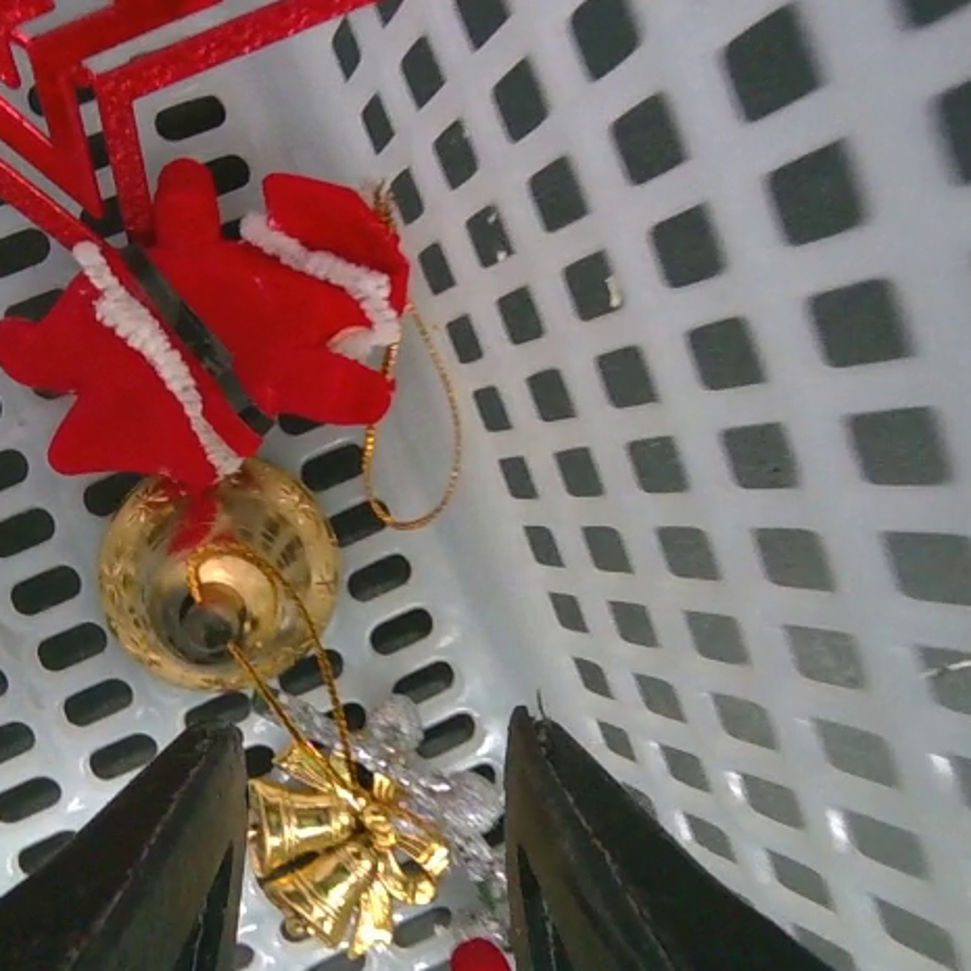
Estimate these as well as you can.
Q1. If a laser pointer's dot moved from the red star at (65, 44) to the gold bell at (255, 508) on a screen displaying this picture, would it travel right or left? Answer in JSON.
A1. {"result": "right"}

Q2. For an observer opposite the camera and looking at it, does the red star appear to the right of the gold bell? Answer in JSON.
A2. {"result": "yes"}

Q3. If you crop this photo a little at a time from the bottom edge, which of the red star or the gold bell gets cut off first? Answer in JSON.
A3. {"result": "the gold bell"}

